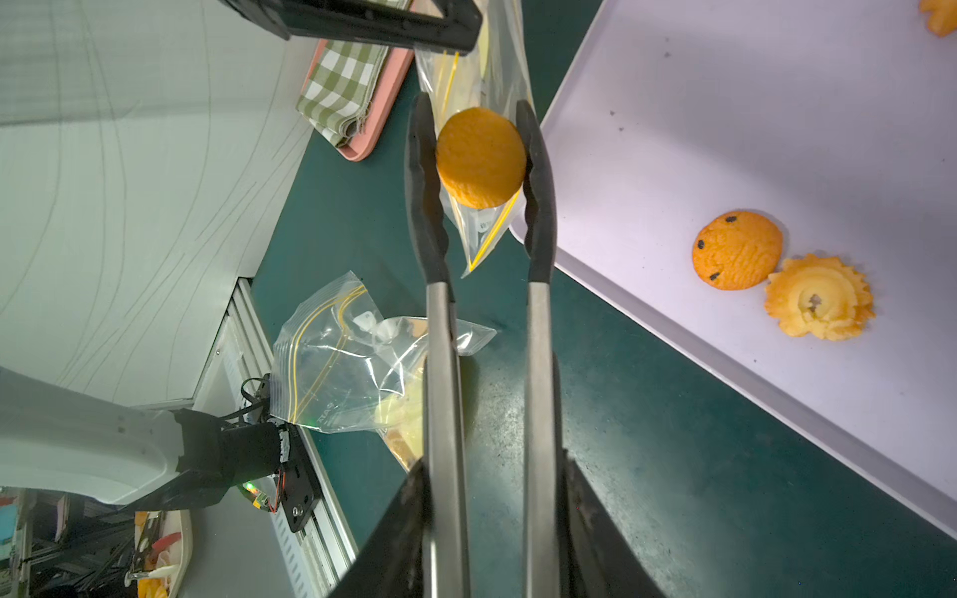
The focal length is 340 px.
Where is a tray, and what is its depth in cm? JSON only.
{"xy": [779, 108], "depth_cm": 19.3}
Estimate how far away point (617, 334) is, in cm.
23.1
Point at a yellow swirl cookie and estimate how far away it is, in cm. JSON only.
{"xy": [819, 293], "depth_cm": 17.3}
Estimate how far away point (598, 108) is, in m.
0.256
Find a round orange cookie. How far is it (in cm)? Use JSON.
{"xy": [480, 148], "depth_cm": 11.1}
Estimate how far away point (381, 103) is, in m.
0.403
